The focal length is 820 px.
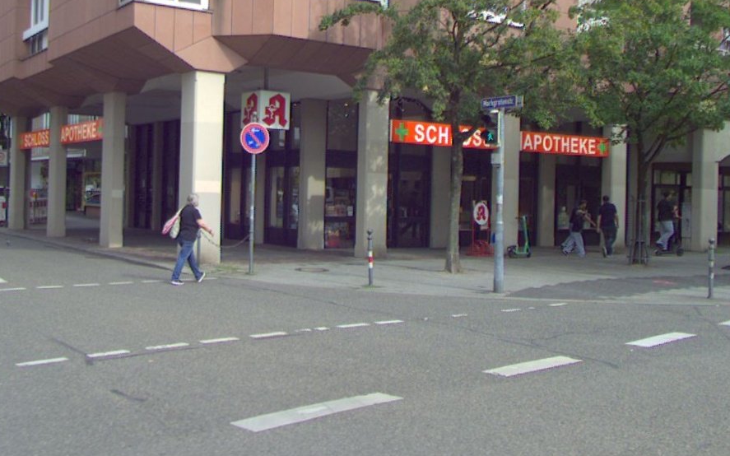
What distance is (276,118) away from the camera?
20.4 metres

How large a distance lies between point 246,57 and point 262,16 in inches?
43.1

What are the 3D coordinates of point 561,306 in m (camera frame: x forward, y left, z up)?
(13.27, -2.92, -1.13)

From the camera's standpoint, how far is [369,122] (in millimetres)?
20925

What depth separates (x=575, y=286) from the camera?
16.6m

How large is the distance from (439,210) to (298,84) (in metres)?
6.49

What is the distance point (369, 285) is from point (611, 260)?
10.3 metres

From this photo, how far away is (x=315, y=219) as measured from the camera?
76.4 feet

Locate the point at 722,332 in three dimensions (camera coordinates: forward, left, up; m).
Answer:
(10.95, -4.26, -1.20)

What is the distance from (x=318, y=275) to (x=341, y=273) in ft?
2.08

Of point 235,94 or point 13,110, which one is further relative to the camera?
point 13,110

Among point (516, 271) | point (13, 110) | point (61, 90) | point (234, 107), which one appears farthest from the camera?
point (13, 110)

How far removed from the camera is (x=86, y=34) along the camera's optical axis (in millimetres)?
18923

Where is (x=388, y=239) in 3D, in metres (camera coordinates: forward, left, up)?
(25.37, -0.64, -0.33)

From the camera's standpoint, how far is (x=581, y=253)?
2493 centimetres

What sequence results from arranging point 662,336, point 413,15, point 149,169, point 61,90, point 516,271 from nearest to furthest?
point 662,336, point 413,15, point 516,271, point 61,90, point 149,169

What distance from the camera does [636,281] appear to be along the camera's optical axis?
17.7m

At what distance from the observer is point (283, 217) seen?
84.0 ft

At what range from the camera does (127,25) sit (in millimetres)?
16937

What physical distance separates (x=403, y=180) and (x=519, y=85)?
28.0 feet

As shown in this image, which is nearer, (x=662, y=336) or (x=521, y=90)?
(x=662, y=336)

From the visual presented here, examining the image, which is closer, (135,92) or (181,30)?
(181,30)

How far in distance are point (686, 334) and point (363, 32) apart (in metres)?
10.9
